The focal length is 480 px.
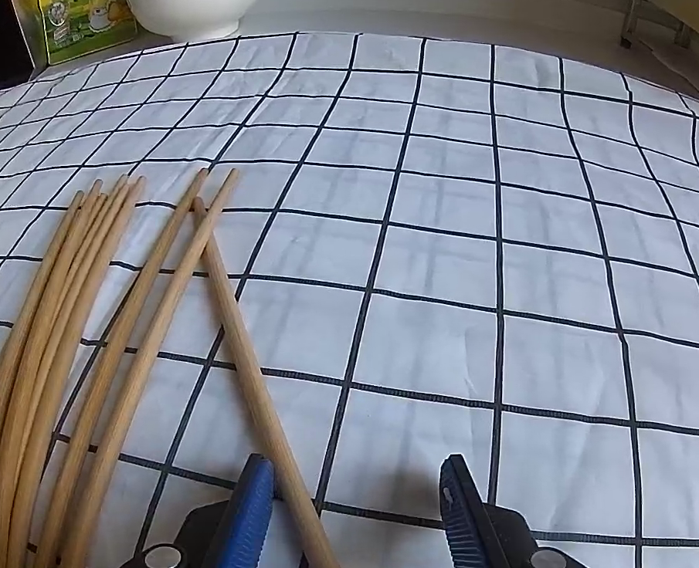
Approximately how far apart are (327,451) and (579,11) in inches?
20.48

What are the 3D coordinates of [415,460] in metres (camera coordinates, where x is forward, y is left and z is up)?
(0.126, -0.019, -0.049)

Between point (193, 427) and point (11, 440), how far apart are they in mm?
69

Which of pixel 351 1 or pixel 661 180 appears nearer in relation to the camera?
pixel 661 180

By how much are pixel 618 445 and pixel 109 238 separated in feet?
0.70

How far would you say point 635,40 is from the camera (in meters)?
0.40

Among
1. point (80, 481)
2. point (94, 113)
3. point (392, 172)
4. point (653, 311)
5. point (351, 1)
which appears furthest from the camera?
point (351, 1)

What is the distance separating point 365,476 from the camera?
0.12 metres

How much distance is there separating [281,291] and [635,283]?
0.14 m

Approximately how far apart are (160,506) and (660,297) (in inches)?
7.78

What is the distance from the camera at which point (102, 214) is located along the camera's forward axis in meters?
0.20

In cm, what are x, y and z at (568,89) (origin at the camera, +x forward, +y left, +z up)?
(27.4, -14.2, 13.5)

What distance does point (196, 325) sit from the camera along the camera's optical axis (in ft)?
0.53

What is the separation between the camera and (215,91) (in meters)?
0.30

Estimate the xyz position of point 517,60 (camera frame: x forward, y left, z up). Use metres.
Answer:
(0.284, -0.111, 0.156)

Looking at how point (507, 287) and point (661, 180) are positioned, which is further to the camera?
point (661, 180)

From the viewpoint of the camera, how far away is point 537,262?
179 mm

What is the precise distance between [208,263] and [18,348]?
0.09 m

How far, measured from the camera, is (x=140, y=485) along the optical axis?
122 millimetres

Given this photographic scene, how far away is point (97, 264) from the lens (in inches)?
7.13

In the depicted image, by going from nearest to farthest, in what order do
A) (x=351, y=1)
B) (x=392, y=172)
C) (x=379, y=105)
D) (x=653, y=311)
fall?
1. (x=653, y=311)
2. (x=392, y=172)
3. (x=379, y=105)
4. (x=351, y=1)

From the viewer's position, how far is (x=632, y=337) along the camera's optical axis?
0.497 feet

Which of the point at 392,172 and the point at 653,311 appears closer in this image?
the point at 653,311
